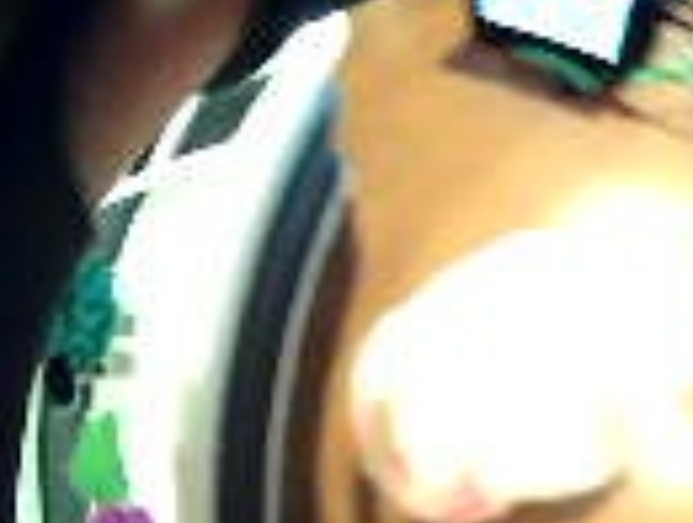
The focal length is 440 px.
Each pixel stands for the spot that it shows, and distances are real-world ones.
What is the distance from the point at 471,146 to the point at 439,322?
0.536ft

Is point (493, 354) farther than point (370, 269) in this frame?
No

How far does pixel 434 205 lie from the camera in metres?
0.293

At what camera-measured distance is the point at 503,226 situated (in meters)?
0.264

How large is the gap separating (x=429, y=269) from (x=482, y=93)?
145 mm

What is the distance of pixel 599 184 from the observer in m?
0.247

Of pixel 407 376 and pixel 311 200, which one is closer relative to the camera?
pixel 407 376

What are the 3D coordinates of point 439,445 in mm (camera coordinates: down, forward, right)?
(72, 165, 34)

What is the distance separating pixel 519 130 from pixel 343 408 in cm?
21.3

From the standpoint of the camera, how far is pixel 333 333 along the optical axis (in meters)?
0.291

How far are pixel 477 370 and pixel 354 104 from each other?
0.906 ft

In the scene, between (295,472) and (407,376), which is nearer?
(407,376)

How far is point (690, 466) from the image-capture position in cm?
15.7

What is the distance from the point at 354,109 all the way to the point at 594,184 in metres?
0.208

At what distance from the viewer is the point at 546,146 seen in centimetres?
27.6

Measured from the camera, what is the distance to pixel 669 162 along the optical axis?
232 millimetres

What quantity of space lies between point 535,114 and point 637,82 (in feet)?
0.260

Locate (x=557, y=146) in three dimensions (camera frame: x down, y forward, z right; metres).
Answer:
(-0.082, 0.272, 0.129)

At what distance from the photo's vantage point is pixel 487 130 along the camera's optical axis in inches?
11.89

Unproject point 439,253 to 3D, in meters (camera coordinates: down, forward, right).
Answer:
(-0.004, 0.276, 0.058)

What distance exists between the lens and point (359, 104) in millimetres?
372
